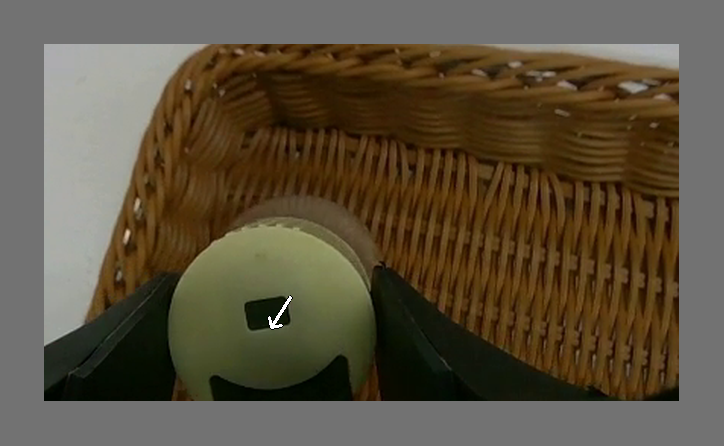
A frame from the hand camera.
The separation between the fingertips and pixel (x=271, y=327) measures 0.022 meters.
